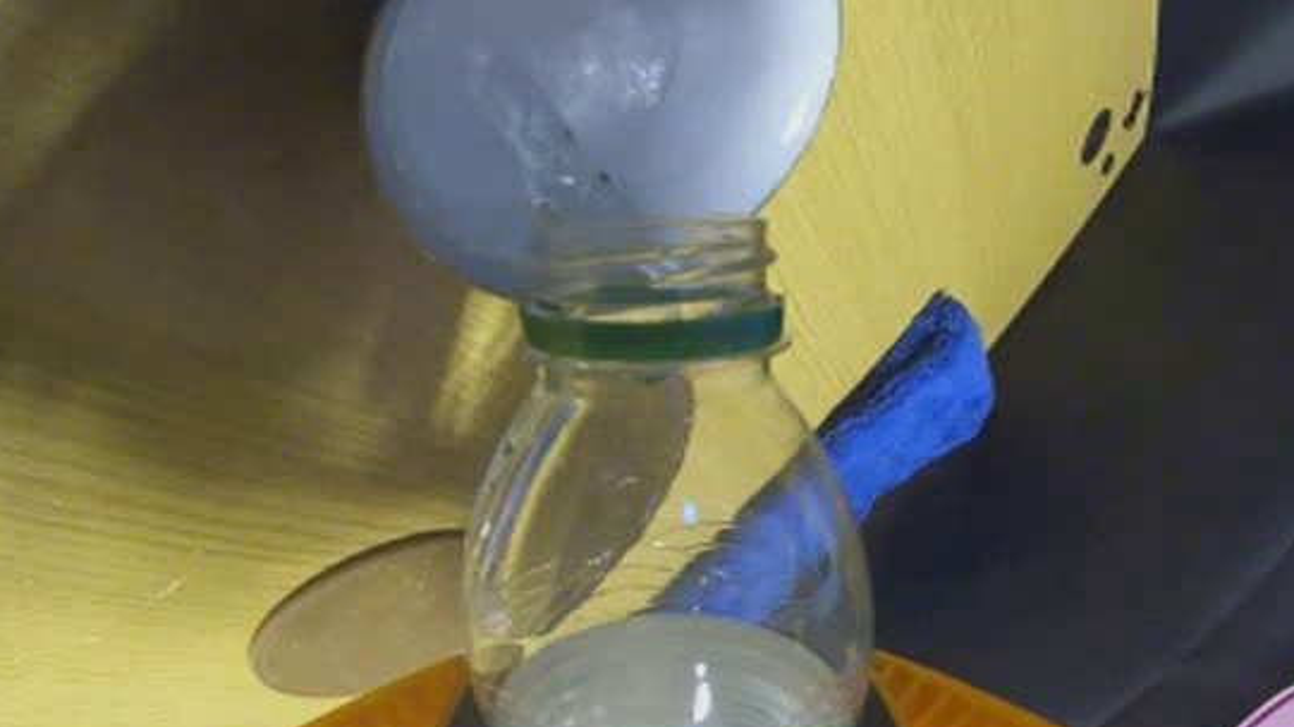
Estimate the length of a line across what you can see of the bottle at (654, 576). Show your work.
Real size ≈ 6.1 cm
Endpoints: (467, 579), (866, 574)
Size in the image = √((866 − 467)² + (579 − 574)²) = 399 px
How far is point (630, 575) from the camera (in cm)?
9.6
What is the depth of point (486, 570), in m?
0.106
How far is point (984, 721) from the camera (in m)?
0.106
